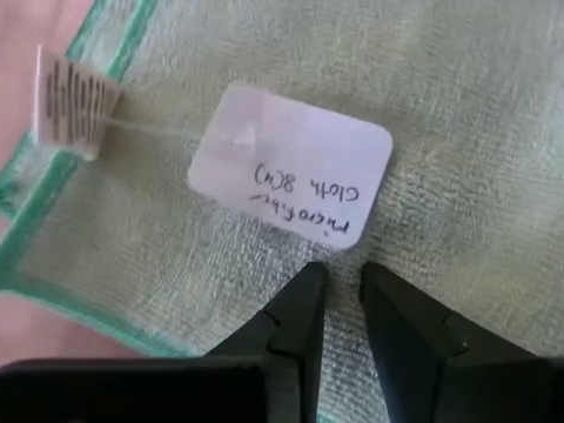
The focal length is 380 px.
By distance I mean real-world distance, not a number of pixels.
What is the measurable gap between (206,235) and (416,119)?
0.06m

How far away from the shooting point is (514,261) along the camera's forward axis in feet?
0.28

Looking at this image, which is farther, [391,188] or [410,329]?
[391,188]

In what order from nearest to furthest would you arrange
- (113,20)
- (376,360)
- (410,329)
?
(410,329), (376,360), (113,20)

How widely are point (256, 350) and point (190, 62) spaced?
0.09m

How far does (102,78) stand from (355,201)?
0.08m

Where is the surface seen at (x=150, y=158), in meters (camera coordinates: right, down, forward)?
(-0.038, -0.016, 0.114)

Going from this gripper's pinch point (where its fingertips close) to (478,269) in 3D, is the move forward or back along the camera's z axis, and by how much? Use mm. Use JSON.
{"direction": "back", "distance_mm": 21}

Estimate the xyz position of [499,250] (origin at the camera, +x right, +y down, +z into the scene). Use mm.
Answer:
(52, 9, 86)

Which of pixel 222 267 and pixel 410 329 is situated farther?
pixel 222 267

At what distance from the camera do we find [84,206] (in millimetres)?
120

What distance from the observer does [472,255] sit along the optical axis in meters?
0.09

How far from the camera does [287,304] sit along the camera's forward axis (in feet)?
0.25

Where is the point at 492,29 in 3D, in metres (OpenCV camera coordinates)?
(0.053, -0.046, 0.091)

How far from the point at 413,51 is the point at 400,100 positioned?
1.3 centimetres

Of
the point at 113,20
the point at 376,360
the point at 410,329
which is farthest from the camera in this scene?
the point at 113,20

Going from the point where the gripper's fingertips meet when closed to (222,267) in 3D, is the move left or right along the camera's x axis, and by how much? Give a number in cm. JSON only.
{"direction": "left", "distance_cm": 3.6}

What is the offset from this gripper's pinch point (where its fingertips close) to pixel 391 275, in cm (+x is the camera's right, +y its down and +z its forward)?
(0.7, -0.4, -1.5)

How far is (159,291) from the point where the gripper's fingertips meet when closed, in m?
0.06

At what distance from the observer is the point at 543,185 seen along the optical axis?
8.4 centimetres

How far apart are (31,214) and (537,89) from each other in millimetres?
144

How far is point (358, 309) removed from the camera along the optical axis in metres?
0.10

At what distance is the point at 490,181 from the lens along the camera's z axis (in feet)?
0.29

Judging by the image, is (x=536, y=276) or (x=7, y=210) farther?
(x=7, y=210)

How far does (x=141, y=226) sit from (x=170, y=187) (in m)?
0.01

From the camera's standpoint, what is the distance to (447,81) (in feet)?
0.30

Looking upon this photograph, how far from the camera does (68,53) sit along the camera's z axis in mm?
127
